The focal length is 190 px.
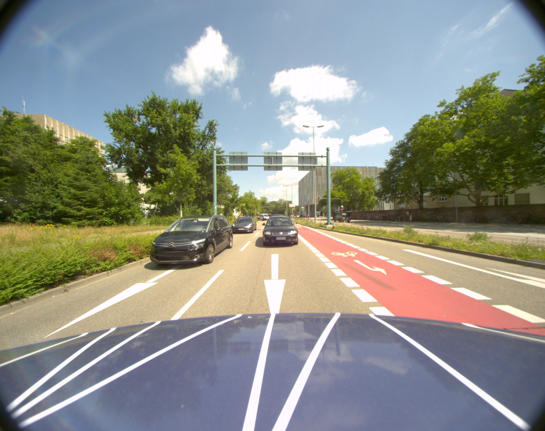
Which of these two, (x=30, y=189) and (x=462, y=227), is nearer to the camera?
(x=30, y=189)

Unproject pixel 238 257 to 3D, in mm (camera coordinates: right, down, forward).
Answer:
(-1413, 1603, 7666)

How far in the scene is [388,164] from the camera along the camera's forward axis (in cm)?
3680

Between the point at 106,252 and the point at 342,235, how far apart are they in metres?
12.4

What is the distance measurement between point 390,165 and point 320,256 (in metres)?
34.1

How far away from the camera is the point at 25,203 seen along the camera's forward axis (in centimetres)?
1617

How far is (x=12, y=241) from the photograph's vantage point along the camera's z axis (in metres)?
8.92

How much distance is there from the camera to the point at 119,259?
5795 millimetres

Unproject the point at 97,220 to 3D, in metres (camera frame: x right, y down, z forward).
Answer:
(-15.68, 0.28, 17.04)

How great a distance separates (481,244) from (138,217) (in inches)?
944

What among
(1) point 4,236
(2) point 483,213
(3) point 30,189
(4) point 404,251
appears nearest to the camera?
(4) point 404,251

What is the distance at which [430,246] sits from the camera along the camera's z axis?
7.65 metres

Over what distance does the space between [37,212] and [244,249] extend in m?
19.6

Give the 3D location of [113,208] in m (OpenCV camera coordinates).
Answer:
(-14.38, -0.86, 17.18)

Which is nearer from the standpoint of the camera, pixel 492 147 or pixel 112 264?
pixel 112 264

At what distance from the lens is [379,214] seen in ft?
140

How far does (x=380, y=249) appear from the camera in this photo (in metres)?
8.16

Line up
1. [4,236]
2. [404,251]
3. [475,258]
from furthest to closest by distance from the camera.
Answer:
1. [4,236]
2. [404,251]
3. [475,258]

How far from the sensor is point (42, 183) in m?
17.3

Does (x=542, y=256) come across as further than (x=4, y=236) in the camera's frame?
No

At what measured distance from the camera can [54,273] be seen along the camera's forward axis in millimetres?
4184

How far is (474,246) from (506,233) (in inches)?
605

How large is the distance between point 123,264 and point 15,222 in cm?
1850
